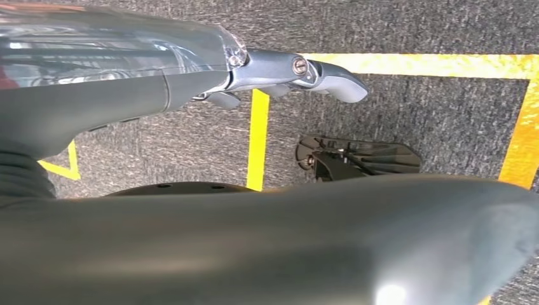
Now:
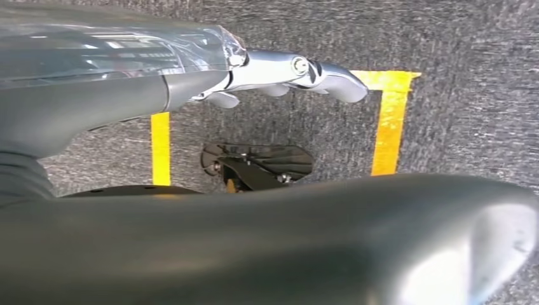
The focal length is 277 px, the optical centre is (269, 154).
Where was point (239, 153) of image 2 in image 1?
[337, 148]
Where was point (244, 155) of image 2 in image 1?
[341, 150]
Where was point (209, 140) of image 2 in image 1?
[306, 133]
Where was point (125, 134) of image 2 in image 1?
[226, 122]
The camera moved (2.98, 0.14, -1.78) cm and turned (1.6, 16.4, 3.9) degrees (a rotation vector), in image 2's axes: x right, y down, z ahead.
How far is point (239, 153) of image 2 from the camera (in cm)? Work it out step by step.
Match in image 1: (337, 148)
Lens distortion: small
Corrected for the turn = (337, 148) rotated by (-1.6, -16.4, -3.9) degrees = (256, 154)
Parallax in x = 256 − 239 = 17 px
Pixels from centre = 256 − 269 = -13 px
Depth = (focal length × move right − pixels from centre × move ahead) / parallax = (277 × 2.98 − (-13) × (-1.78)) / 17 = (825.46 − 23.14) / 17 = 802.32 / 17 = 47.2 cm
